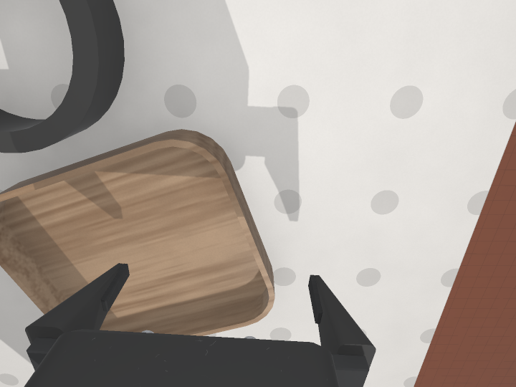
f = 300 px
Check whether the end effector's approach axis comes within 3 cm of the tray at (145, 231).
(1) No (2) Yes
(1) No
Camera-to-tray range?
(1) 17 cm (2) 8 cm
(1) 17 cm
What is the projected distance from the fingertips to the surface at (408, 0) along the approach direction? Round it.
3 cm
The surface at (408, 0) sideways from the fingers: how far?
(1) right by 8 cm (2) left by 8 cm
(1) right by 8 cm
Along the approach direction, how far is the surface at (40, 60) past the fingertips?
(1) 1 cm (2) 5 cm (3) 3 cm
(3) 3 cm
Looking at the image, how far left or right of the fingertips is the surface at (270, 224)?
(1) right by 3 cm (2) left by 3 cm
(1) right by 3 cm
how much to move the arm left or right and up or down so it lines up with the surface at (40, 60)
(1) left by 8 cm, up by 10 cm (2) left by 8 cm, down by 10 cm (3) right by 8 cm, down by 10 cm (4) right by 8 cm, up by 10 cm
(1) left by 8 cm, up by 10 cm
